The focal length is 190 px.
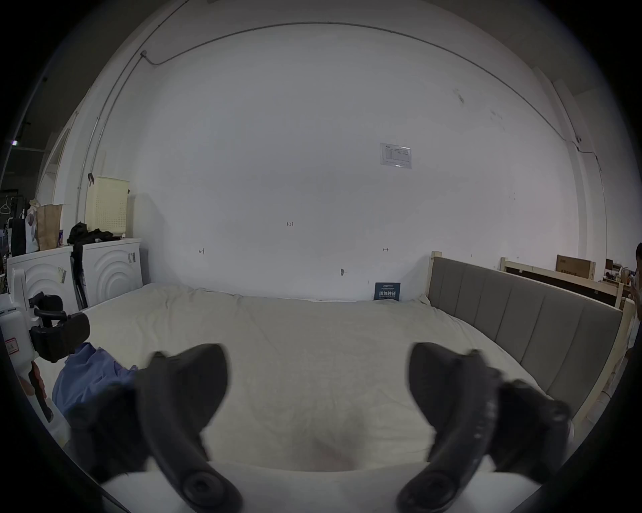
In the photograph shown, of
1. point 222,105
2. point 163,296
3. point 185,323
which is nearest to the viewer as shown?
point 185,323

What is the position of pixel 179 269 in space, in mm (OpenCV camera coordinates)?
(-1072, 90, 1180)

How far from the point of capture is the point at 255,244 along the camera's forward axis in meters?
1.16

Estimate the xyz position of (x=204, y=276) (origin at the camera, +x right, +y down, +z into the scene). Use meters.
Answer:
(-0.828, 0.139, 1.184)

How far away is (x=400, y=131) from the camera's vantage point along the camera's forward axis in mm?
1069

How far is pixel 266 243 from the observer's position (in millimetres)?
1161

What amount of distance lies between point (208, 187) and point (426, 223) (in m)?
1.52

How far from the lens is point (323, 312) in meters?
0.96

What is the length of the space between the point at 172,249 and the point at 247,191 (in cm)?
76.7

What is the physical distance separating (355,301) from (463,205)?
3.535 ft

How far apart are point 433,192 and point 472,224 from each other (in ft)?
1.42

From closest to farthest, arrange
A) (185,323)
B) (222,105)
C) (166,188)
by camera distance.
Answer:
(185,323)
(222,105)
(166,188)

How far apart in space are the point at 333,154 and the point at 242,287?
3.451 ft

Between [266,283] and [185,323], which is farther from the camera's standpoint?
[266,283]

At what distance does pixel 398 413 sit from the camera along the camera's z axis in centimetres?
32.5

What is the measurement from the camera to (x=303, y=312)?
0.94 meters

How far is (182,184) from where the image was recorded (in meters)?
1.11

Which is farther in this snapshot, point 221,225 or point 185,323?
point 221,225

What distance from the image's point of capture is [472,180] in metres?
1.10

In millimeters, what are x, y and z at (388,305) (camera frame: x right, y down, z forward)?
(396, 288, 1060)

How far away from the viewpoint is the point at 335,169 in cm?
110.9

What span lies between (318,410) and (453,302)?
82.9 centimetres
